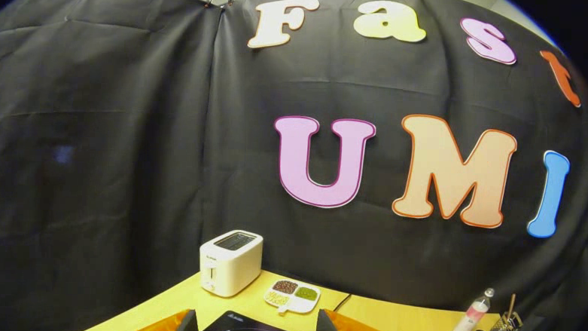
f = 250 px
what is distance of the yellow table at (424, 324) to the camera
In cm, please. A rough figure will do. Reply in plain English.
Close to 46 centimeters.
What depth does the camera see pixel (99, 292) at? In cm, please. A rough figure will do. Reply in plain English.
I'd estimate 47 centimeters.
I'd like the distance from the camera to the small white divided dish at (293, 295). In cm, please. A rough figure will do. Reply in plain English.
Approximately 59 centimeters.
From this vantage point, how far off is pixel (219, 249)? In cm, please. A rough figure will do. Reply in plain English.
About 58 centimeters from the camera.
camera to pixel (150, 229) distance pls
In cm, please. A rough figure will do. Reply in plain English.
67 centimeters or so.
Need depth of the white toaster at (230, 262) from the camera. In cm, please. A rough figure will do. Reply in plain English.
Roughly 55 centimeters.
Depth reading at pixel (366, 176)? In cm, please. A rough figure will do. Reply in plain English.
That's 62 centimeters.
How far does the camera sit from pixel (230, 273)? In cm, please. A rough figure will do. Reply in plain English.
55 centimeters, roughly.
